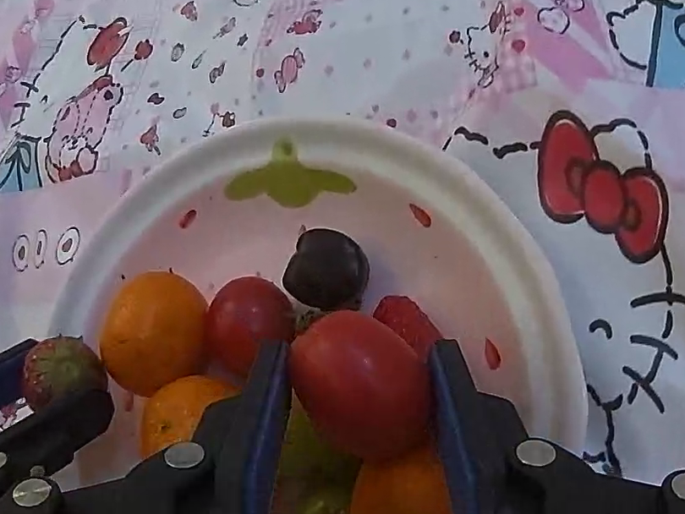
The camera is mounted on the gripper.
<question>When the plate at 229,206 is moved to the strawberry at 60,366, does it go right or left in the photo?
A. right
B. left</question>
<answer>B</answer>
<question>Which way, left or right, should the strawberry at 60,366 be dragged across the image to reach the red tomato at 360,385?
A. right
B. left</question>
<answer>A</answer>
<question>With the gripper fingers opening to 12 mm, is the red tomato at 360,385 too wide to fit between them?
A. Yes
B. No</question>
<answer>A</answer>
